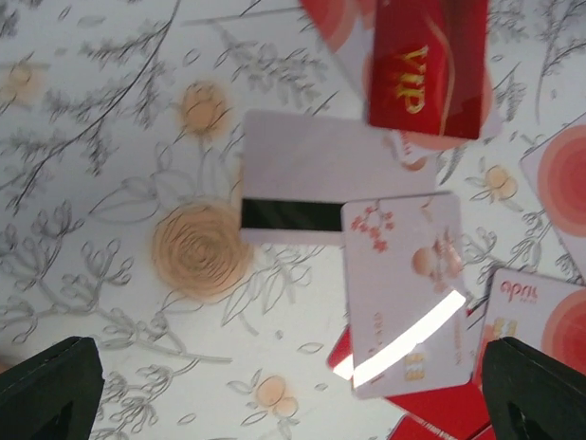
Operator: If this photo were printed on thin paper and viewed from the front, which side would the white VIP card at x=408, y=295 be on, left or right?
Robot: right
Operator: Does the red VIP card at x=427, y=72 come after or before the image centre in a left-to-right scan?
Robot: after
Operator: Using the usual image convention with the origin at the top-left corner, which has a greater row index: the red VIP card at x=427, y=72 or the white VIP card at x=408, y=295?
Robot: the white VIP card
